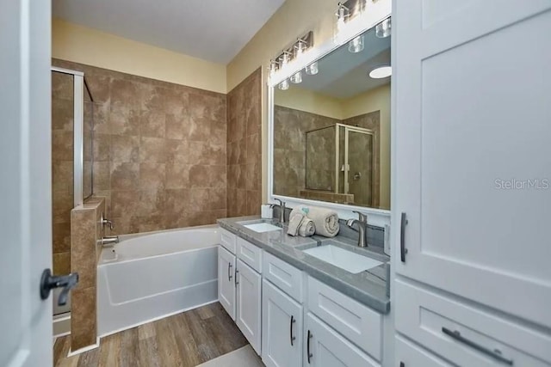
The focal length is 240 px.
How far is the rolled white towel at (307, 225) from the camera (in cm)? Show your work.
Endpoints: (306, 217), (306, 237)
Actual size ≈ 13.4 cm
Size in the image = 237 - 217 = 20 px
Depth = focal length × actual size / size in the image = 240 × 13.4 / 20 = 160.8 cm
